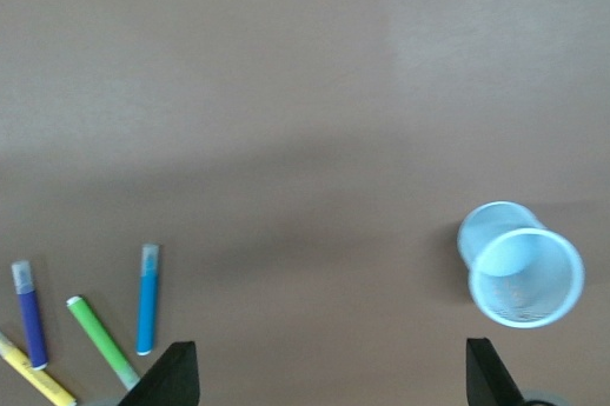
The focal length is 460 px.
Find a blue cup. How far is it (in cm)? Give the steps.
Location: (526, 278)
Endpoints: (460, 226), (568, 310)
Size in pixels = √((568 - 460)² + (310 - 226)²) = 137 px
True size ≈ 12.7 cm
Distance from the camera = focal length · true size / size in pixels = 460 · 12.7 / 137 = 42.6 cm
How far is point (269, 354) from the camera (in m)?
0.52
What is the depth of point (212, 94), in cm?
46.2
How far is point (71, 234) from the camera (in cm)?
50.4
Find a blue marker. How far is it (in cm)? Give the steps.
Location: (21, 268)
Endpoints: (19, 262), (41, 368)
Size in pixels = √((41 - 19)² + (368 - 262)²) = 108 px
True size ≈ 12.9 cm
Distance from the camera = focal length · true size / size in pixels = 460 · 12.9 / 108 = 54.9 cm
